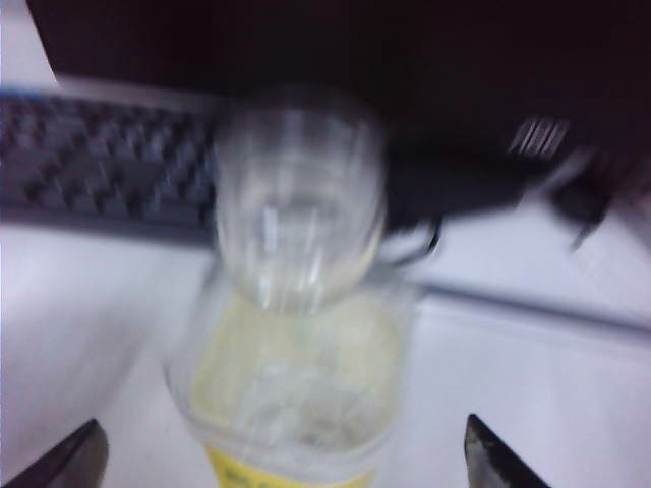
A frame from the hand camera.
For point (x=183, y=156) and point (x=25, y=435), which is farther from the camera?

It would be point (x=183, y=156).

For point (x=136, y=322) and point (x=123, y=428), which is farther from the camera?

It would be point (x=136, y=322).

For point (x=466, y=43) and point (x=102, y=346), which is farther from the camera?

It would be point (x=102, y=346).

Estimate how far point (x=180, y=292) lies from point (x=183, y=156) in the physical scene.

Close to 100 millimetres.

